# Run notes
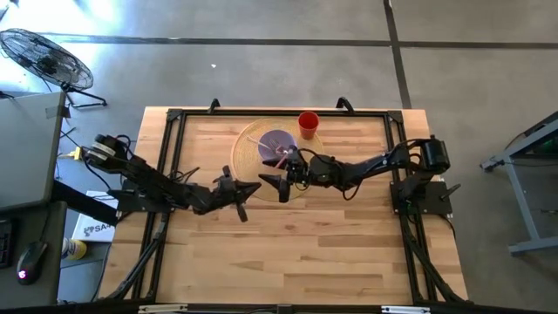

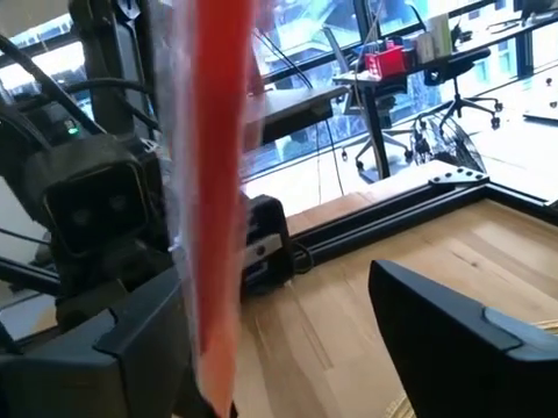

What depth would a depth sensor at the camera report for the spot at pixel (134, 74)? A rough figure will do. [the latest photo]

~0.3 m

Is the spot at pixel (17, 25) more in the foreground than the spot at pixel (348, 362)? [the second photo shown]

No

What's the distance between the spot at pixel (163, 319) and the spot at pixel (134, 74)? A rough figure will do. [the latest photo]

~0.3 m

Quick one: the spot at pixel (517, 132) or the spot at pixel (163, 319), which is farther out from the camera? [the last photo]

The spot at pixel (517, 132)

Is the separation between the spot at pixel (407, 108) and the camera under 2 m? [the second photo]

No

